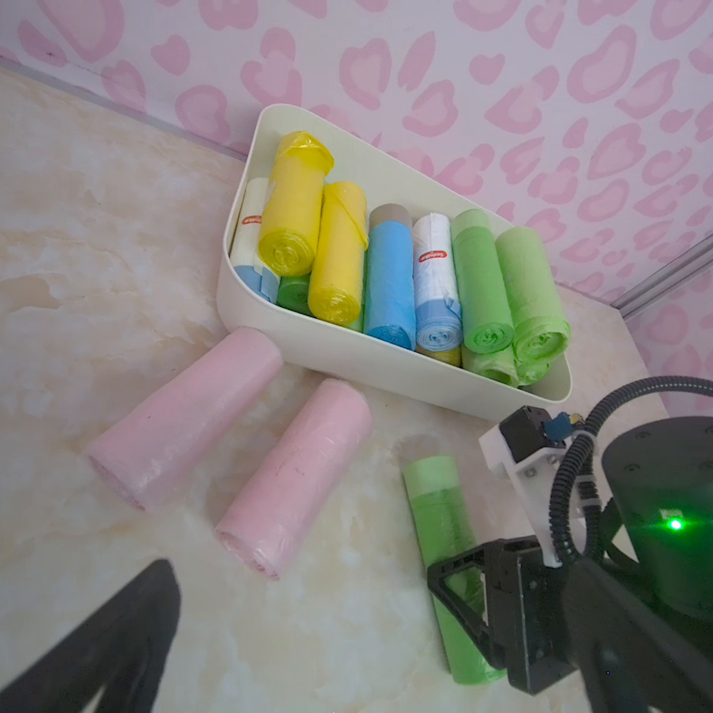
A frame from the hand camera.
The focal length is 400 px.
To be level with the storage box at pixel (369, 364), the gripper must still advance 23.3 centimetres.
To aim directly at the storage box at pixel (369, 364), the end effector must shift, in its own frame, down.
